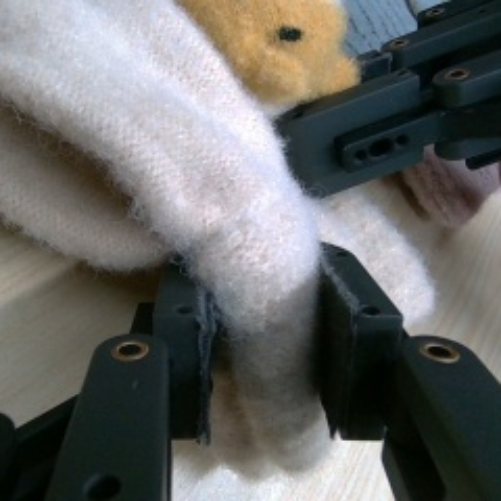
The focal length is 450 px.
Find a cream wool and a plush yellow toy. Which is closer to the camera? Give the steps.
Cream wool: at (145, 101), depth ≈ 8.0 cm
Plush yellow toy: at (276, 36), depth ≈ 11.1 cm
Comparison: 8.0 < 11.1
Answer: cream wool
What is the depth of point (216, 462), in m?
0.092
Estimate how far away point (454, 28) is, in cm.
12.3
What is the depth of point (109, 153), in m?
0.079
